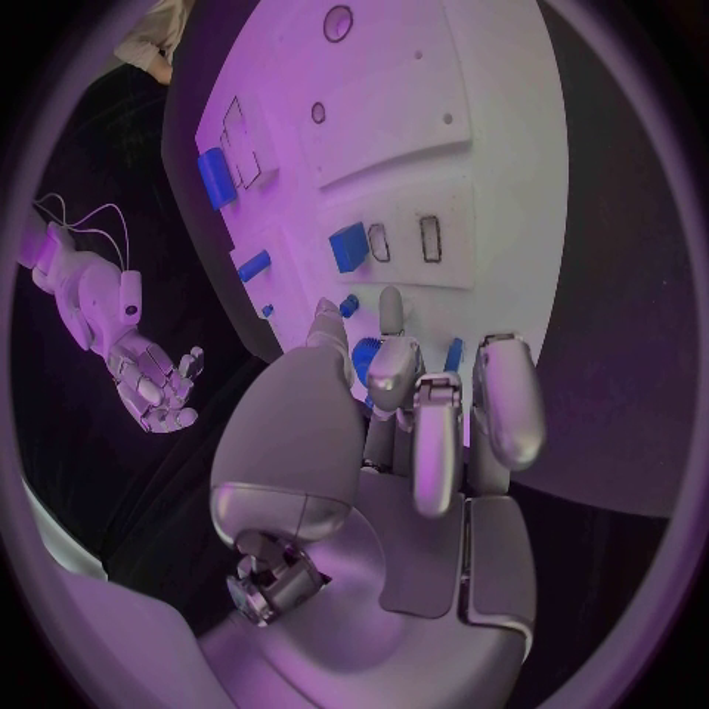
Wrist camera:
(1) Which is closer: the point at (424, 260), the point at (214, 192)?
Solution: the point at (424, 260)
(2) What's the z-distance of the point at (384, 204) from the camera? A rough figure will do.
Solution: 5 in
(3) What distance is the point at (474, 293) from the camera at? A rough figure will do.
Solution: 5 in
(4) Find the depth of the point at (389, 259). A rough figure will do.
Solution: 5 in
